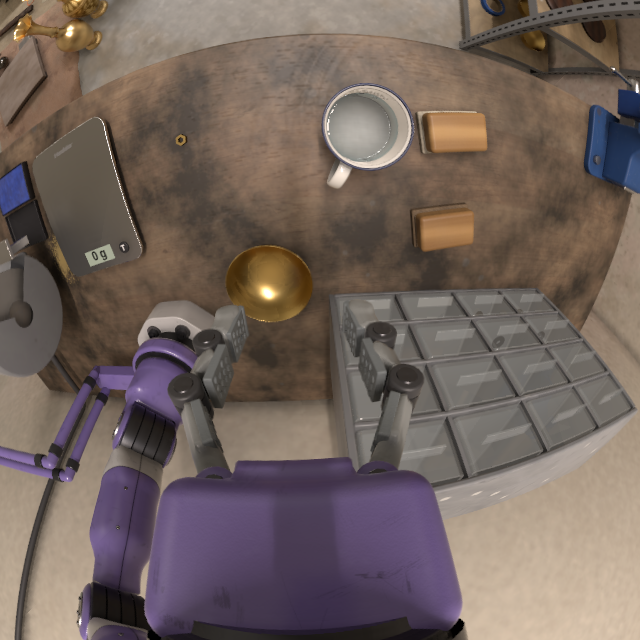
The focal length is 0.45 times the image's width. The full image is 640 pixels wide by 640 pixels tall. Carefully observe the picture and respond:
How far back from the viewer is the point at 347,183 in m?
0.325

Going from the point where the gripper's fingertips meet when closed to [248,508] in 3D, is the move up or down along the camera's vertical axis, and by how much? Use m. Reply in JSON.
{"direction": "down", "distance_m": 0.033}

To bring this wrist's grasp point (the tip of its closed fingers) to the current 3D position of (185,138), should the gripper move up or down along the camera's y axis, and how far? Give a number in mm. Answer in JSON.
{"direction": "up", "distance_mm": 223}

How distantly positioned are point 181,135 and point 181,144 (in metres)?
0.012

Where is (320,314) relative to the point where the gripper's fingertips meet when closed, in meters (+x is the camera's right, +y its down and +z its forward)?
(0.012, -0.013, 0.316)

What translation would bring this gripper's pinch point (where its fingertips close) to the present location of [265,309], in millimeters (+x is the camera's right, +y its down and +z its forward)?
(-68, -19, 279)

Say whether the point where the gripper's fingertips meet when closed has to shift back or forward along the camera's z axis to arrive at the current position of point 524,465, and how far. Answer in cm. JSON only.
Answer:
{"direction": "forward", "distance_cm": 6.0}

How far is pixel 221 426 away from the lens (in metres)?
0.535

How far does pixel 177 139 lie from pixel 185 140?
1.1 centimetres

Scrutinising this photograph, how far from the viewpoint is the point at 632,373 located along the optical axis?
0.515 meters

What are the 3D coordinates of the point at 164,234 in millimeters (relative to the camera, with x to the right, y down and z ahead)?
(-219, -120, 348)

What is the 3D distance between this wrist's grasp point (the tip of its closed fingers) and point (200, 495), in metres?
0.089

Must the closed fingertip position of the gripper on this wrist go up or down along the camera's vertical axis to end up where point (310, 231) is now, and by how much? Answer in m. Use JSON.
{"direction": "up", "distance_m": 0.121}

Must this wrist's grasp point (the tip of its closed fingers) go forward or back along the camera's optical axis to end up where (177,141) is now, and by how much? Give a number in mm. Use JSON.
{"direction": "forward", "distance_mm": 139}

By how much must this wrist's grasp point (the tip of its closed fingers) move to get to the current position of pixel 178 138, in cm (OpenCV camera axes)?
(-16.0, -22.4, 13.7)

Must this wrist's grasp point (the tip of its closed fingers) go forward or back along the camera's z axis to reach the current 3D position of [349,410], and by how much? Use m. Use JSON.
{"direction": "forward", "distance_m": 0.130}

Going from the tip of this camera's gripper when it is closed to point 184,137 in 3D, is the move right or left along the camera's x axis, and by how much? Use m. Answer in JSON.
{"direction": "left", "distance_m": 0.151}

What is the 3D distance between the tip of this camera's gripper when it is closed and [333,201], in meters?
0.261

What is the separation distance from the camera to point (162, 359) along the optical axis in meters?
0.348
